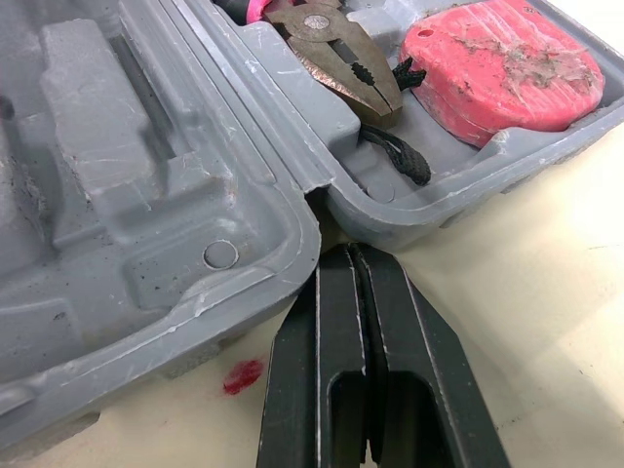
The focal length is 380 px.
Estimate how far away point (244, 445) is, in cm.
8.0
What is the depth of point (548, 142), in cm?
10.2
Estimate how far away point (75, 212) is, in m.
0.092
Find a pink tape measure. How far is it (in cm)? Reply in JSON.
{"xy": [501, 54], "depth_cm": 11.6}
